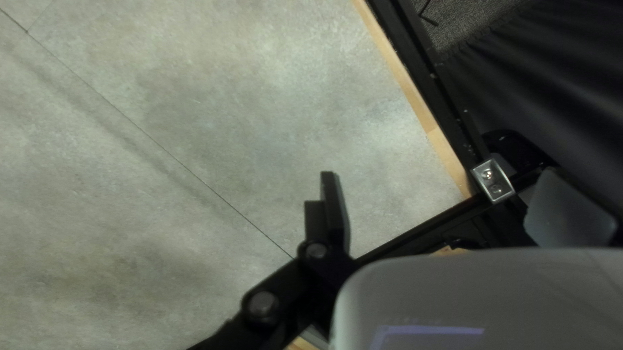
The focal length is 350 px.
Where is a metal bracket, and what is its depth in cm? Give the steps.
Location: (487, 171)
Endpoints: (481, 163), (505, 198)
Span in the image = √((505 - 481)² + (198 - 163)²) = 42 px
Actual span ≈ 3.4 cm
Distance = focal length · actual span / span in the image = 350 · 3.4 / 42 = 28.3 cm
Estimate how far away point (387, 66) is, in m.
0.233
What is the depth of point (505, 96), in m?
0.780
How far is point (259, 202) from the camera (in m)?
0.293
